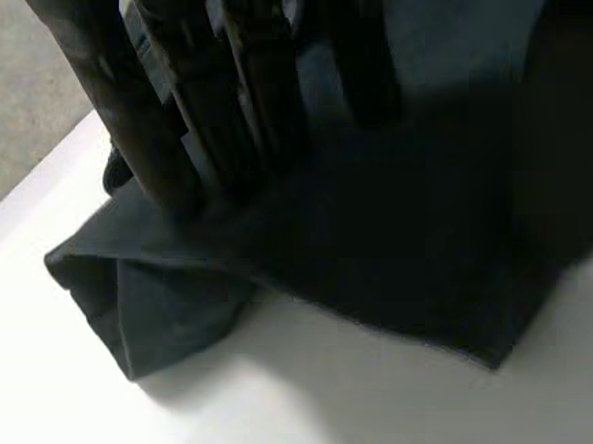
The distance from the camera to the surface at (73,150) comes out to 59.5 cm.
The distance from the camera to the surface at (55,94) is 61.7 cm.
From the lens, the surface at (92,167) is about 53.8 cm away.
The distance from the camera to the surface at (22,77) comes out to 59.7 cm.
